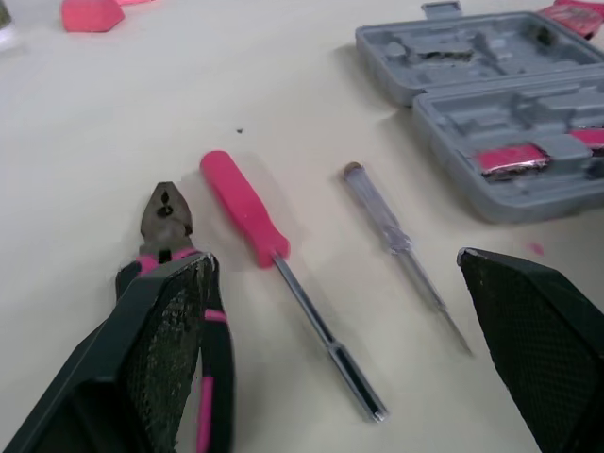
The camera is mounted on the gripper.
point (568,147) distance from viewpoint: 24.1cm
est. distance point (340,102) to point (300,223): 13.2cm
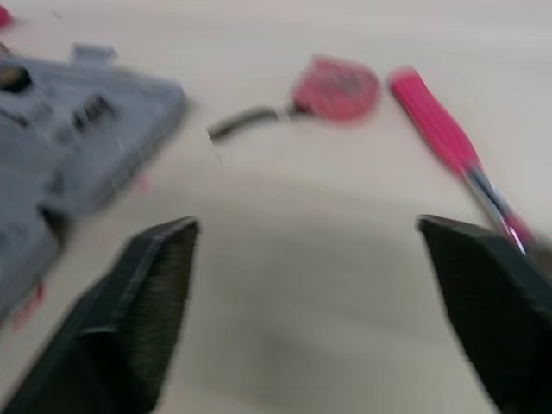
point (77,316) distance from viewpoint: 5.8cm
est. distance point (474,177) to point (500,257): 15.4cm
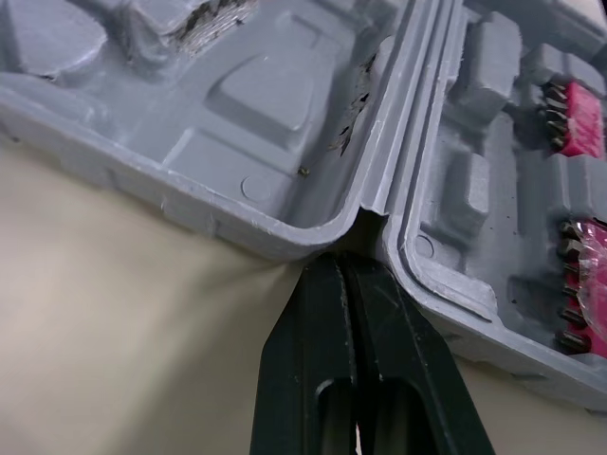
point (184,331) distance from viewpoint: 8.2cm
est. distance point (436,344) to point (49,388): 7.2cm
